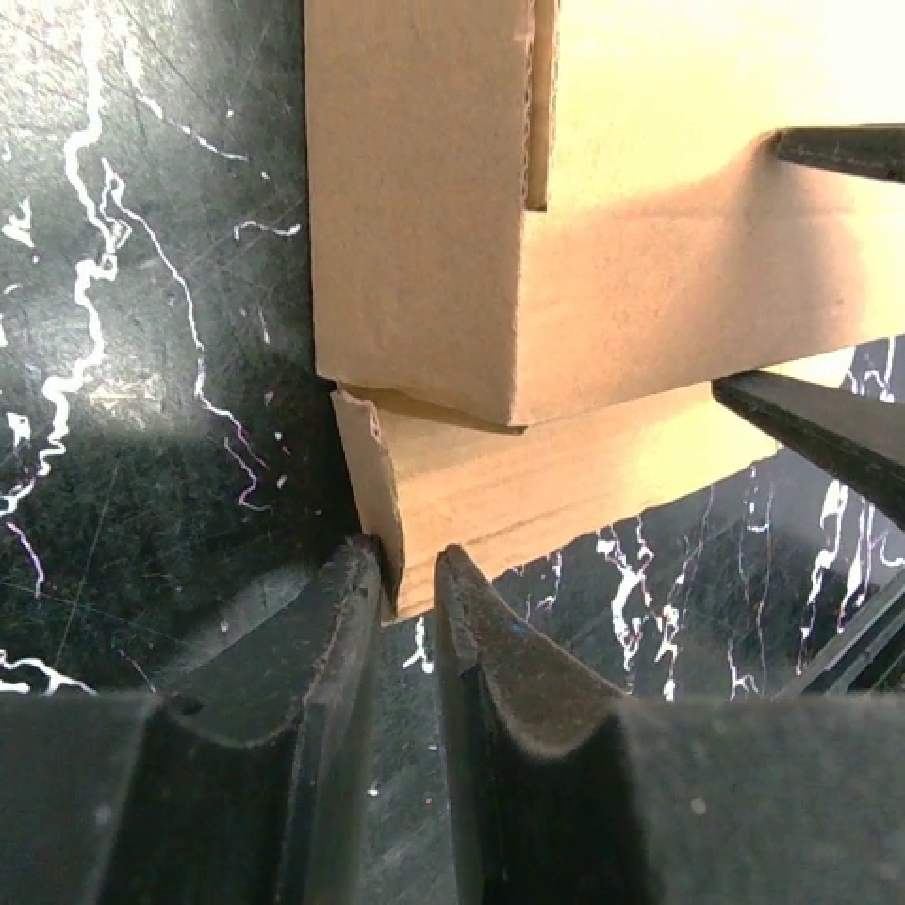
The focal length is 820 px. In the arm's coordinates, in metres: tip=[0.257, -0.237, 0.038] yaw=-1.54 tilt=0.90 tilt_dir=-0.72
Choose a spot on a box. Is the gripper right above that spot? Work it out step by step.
Box: at (579, 259)
Where the gripper would land: (349, 533)
Error right in the picture: about 0.009 m
Error up in the picture: about 0.054 m
Picture right, in the arm's axes = (cos(yaw), sin(yaw)) = (cos(-1.54), sin(-1.54)) = (0.031, -1.000)
Picture up, in the arm's axes = (-sin(yaw), cos(yaw)) = (1.000, 0.031)
Move = error right * picture right + error up * picture up = 0.009 * (0.031, -1.000) + 0.054 * (1.000, 0.031) = (0.054, -0.007) m
New position = tip + move = (0.257, -0.237) + (0.054, -0.007) = (0.311, -0.244) m
Distance to move = sqrt(0.054^2 + (-0.007)^2) = 0.054 m
Lined up (within 0.02 m)? 0.054 >= 0.02, so no
